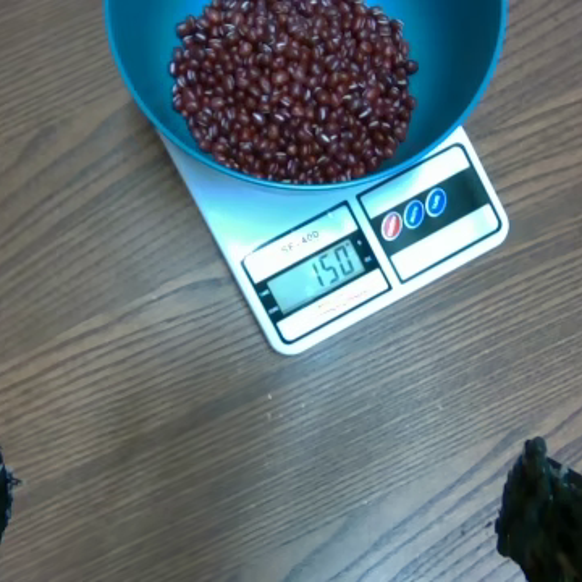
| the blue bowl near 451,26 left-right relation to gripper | right |
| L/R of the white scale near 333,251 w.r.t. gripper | right |
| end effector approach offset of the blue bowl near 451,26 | 0.211 m |
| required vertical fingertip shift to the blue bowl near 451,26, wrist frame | up by 0.077 m |
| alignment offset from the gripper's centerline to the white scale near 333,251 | right by 0.038 m and down by 0.035 m |
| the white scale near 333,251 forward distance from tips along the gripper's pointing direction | 0.200 m |
